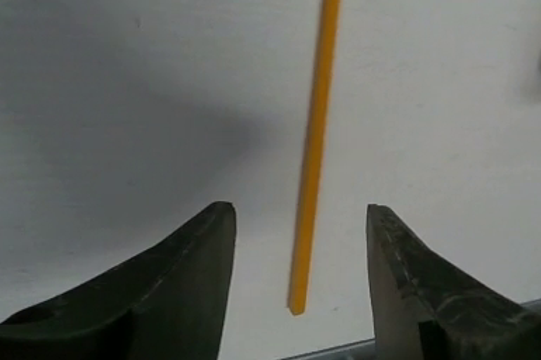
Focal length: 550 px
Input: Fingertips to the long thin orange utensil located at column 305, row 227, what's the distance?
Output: 8.6 cm.
